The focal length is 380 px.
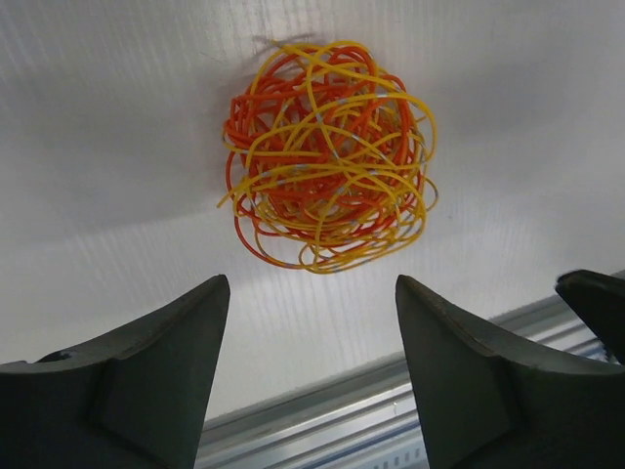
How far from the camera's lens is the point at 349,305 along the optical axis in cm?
23.2

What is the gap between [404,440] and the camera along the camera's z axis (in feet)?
1.103

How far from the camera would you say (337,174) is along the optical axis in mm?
143

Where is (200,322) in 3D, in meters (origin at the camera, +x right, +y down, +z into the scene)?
(-0.033, 0.024, 0.112)

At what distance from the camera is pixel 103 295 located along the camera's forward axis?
179 mm

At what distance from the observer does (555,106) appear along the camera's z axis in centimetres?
20.4

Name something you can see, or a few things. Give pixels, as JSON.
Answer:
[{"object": "cables", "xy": [327, 157]}]

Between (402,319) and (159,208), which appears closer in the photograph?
(402,319)

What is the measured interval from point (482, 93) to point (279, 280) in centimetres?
13.9

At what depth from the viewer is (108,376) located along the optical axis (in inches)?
2.53

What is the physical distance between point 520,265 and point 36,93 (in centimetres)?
28.3

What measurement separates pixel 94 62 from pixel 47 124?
2.9cm

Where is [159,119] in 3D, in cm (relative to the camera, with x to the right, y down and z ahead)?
(-6.0, -4.7, 14.9)

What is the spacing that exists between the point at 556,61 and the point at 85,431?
0.776ft

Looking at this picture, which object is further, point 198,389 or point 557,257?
point 557,257

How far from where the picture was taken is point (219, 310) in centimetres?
13.5

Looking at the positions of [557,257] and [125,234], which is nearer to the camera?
[125,234]

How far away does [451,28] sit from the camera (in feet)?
0.543
